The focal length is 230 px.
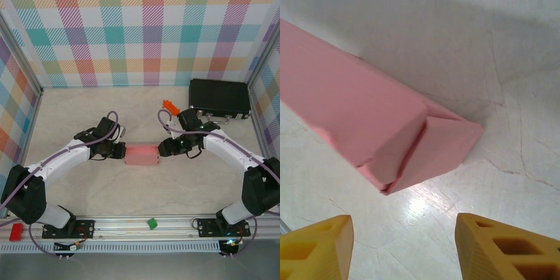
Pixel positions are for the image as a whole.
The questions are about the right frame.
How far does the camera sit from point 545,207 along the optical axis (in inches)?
7.05

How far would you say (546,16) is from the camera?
0.562 feet

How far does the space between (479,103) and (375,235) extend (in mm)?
177

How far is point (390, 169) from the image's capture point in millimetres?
100

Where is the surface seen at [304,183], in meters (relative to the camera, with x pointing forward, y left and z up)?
(0.297, 0.156, -0.059)

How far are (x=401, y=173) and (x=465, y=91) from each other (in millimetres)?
116

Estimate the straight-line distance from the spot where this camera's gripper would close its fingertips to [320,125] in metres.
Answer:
0.054

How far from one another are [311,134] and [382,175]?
0.227m

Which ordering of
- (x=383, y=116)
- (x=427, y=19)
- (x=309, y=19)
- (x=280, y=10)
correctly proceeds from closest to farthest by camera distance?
(x=383, y=116)
(x=427, y=19)
(x=309, y=19)
(x=280, y=10)

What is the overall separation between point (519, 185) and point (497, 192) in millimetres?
17

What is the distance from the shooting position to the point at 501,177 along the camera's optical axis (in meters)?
0.191

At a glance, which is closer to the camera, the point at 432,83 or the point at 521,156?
the point at 521,156

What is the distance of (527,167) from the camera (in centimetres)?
18.3

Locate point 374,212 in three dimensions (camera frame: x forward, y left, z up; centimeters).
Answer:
(24.9, 5.0, -8.0)

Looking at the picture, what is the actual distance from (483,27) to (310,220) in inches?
11.89

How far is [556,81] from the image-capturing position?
0.172m

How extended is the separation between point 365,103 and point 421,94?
0.123 metres

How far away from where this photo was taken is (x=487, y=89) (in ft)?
0.628

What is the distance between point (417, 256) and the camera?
22.9 cm

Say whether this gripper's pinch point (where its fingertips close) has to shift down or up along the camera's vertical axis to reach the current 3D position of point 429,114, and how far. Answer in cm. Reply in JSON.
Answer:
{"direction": "up", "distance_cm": 4.7}

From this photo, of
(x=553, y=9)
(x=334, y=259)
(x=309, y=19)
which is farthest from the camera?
(x=309, y=19)

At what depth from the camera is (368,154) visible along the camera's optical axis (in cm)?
8.5

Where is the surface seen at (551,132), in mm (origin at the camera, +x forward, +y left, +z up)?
(175, -95, 5)

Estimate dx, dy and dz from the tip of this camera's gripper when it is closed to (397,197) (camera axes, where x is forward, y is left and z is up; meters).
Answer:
(0.143, 0.017, -0.024)

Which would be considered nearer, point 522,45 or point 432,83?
point 522,45

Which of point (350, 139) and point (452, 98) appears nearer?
point (350, 139)

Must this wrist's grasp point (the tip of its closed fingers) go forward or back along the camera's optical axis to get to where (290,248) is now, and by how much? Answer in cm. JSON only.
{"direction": "back", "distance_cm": 2.5}
